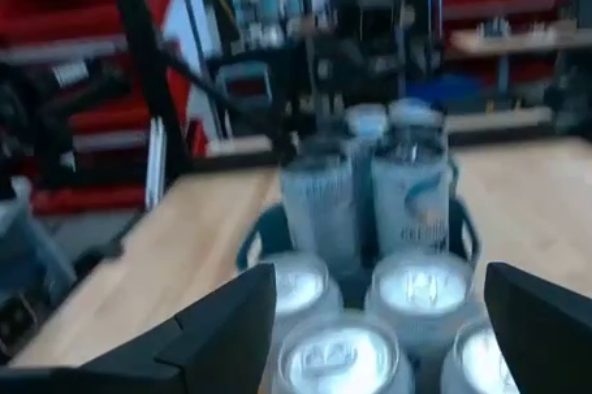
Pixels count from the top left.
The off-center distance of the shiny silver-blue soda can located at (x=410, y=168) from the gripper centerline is 0.037 meters right.
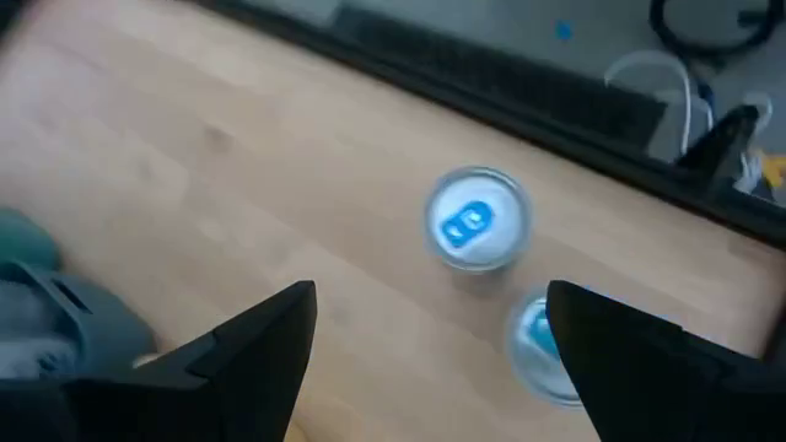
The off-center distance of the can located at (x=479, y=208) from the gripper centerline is 0.030 meters right.
